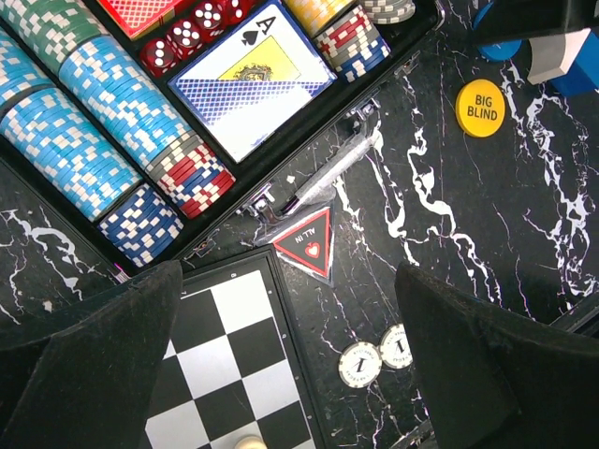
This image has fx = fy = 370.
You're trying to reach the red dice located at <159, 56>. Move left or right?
left
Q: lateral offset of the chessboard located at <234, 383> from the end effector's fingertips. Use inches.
1.6 in left
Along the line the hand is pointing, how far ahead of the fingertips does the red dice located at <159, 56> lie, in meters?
approx. 0.143 m
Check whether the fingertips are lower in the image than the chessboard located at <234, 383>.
no
